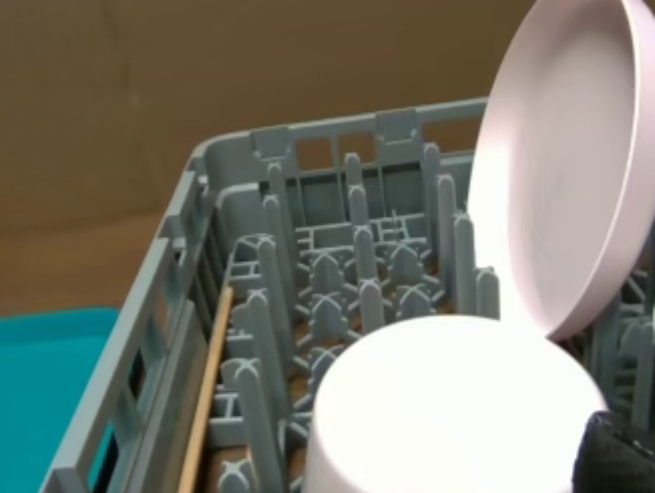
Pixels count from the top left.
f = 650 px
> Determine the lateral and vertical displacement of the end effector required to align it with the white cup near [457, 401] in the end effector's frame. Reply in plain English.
Aligning the claw with the white cup near [457, 401] in the tool frame takes 66 millimeters to the right and 81 millimeters down.
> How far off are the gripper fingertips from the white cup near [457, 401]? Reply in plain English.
The gap is 146 millimeters.
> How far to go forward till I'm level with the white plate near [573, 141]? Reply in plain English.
244 millimeters ahead.
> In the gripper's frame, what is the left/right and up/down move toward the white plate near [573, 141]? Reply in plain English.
Move the gripper 157 millimeters to the right and 36 millimeters down.
